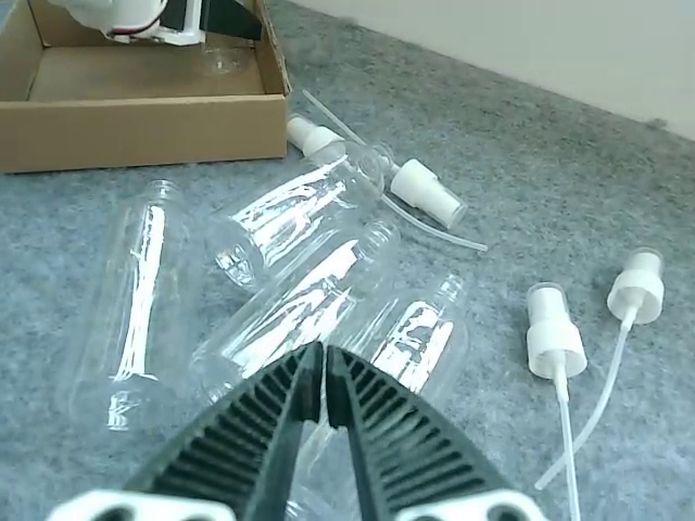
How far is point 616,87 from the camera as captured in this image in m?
0.374

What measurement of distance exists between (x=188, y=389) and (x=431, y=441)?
0.429 ft

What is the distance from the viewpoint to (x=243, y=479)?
0.272 feet

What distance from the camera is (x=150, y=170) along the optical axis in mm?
276

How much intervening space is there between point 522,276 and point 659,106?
0.218m

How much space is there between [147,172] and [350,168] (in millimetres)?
114

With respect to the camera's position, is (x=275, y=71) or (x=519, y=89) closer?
(x=275, y=71)

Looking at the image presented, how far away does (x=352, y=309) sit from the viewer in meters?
0.227

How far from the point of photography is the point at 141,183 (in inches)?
10.56

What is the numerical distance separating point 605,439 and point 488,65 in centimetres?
31.6

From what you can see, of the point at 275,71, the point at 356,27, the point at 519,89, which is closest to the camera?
the point at 275,71

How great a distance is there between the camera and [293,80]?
36.1 centimetres

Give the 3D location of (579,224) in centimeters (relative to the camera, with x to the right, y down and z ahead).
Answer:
(12.9, -2.2, 28.9)

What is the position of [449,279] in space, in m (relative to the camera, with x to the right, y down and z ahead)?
(0.045, 0.009, 0.247)

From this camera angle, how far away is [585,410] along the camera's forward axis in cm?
20.7

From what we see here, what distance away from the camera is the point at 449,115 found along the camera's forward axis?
35.3 centimetres

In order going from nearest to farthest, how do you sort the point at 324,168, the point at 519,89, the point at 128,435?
1. the point at 128,435
2. the point at 324,168
3. the point at 519,89

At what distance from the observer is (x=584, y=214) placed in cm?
29.6

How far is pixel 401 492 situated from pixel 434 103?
0.325m

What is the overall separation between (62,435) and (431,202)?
197 millimetres

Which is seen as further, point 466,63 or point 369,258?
point 466,63

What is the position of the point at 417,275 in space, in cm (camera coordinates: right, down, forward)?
(2.9, 0.7, 24.7)

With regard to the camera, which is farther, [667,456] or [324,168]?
[324,168]
